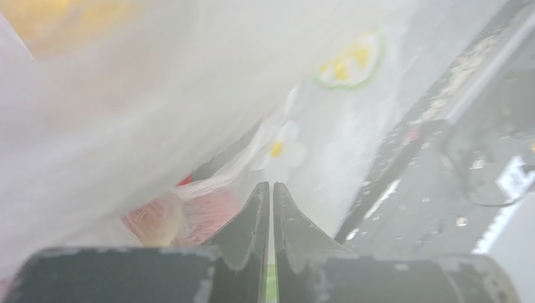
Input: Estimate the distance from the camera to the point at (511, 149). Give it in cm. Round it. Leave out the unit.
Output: 31
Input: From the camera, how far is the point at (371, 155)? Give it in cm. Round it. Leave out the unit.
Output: 20
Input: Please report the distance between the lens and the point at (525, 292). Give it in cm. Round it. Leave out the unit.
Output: 33
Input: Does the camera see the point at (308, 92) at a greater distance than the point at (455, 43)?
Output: No.
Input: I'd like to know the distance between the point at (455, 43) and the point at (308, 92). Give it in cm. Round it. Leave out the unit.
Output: 19
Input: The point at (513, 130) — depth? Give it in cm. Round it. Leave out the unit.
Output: 30
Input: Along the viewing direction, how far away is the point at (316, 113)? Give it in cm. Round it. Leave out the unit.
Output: 20
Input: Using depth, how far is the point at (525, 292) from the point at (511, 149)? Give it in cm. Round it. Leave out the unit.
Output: 15
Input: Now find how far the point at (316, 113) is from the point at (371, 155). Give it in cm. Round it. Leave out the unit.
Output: 4
